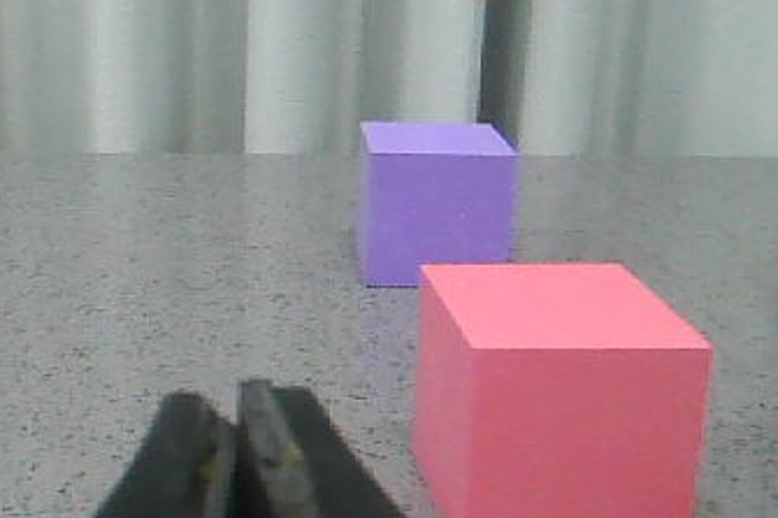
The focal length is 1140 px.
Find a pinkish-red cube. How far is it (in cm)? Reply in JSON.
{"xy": [563, 384], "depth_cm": 28.3}
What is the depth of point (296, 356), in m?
0.418
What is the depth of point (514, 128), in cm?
73.4
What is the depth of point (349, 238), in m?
0.551
